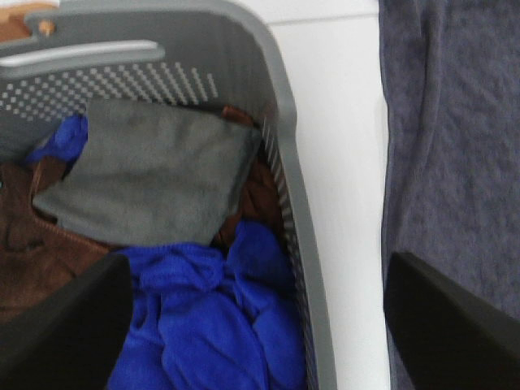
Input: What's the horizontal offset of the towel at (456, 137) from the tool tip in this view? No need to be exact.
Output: right by 21 cm
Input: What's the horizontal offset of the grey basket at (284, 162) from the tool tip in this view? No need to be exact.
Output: right by 2 cm
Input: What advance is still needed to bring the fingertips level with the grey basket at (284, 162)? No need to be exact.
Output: about 13 cm
